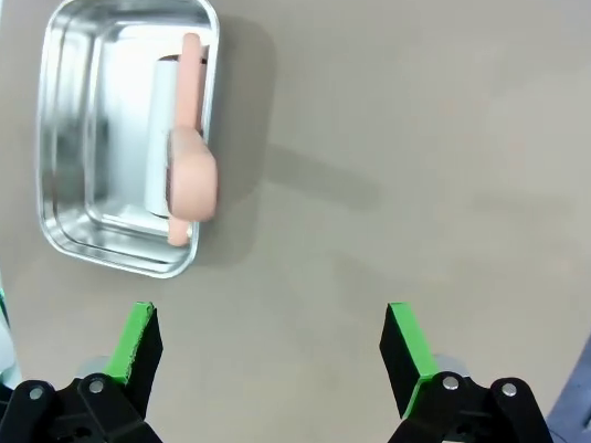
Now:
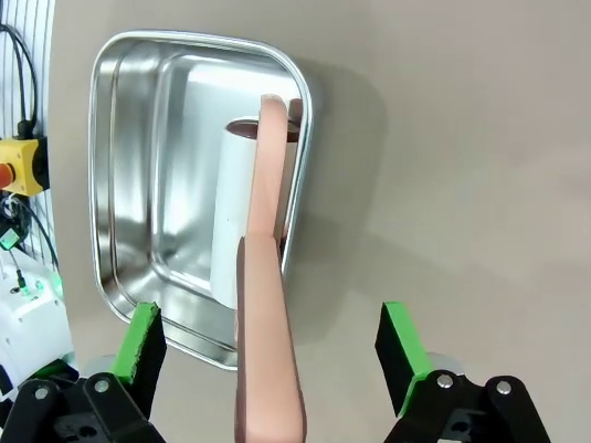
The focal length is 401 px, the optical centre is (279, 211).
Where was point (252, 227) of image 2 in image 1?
[178, 121]
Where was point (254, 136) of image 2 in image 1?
[178, 60]
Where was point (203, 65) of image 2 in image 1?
[130, 27]
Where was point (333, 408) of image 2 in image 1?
[265, 330]
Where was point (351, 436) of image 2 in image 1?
[289, 361]
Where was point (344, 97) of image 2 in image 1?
[242, 39]
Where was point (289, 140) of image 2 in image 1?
[202, 63]
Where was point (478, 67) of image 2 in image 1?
[343, 5]
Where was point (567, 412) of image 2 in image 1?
[487, 298]
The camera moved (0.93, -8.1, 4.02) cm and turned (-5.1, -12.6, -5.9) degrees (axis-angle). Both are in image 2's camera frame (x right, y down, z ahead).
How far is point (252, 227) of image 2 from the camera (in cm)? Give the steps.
In image 1: (178, 121)
Lens distortion: small
Without the rotation = (178, 121) rotated by (5.1, 12.6, 5.9) degrees = (278, 80)
Parallax in y = 80 - 227 = -147 px
Pixels from centre = 80 - 211 = -131 px
Depth = (focal length * move down - pixels from centre * move ahead) / parallax = (401 * (-8.1) - (-131) * 4.02) / (-147) = (-3248.1 - (-526.62)) / (-147) = -2721.48 / (-147) = 18.5 cm
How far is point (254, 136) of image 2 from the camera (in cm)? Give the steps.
In image 1: (178, 60)
Lens distortion: too large to triangulate
Depth by eye ~ 18.8 cm
